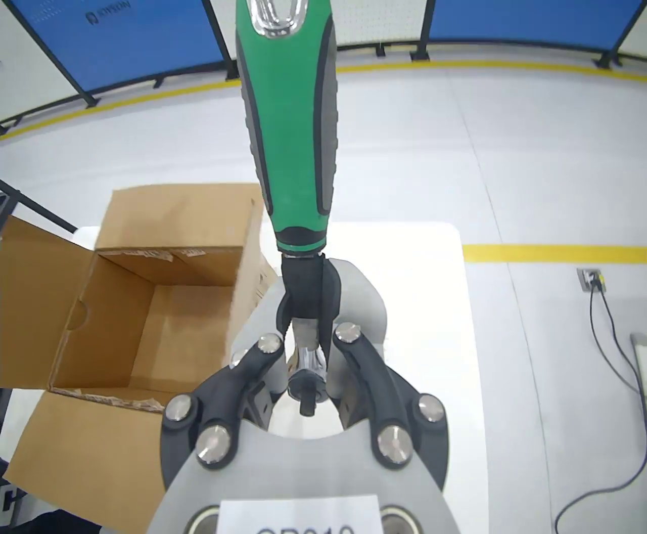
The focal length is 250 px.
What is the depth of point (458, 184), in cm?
132.1
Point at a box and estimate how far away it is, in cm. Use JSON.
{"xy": [122, 327], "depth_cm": 45.8}
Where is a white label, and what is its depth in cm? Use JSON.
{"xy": [356, 514], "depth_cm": 4.6}
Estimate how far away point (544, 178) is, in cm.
127.8
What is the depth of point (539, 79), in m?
1.610
